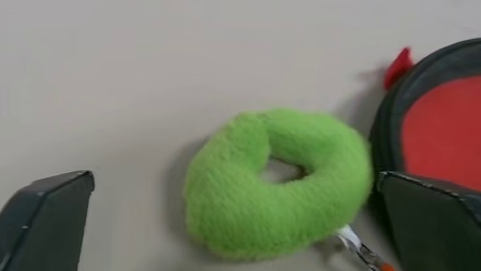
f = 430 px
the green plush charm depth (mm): 137
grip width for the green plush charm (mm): 66
